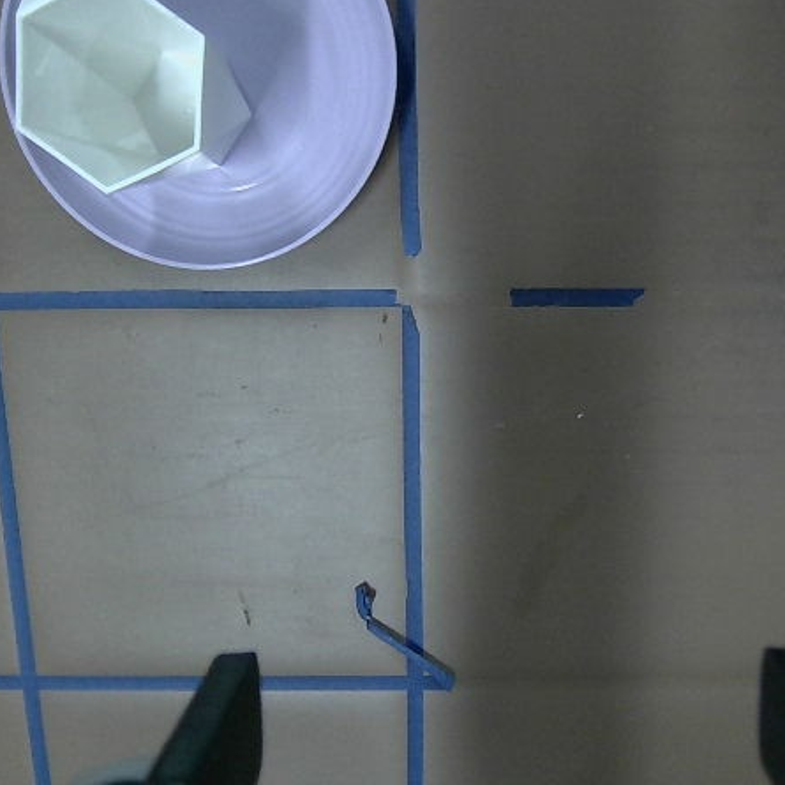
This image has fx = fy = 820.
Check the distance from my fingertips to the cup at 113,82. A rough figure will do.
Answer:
approx 362 millimeters
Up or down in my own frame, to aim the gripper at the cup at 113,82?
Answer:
Go up.
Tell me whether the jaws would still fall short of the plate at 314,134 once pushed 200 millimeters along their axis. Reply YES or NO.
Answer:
YES.
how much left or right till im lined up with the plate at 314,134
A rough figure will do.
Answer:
85 millimeters left, roughly.
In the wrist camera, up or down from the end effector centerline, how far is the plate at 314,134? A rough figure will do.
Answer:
About 150 millimeters up.
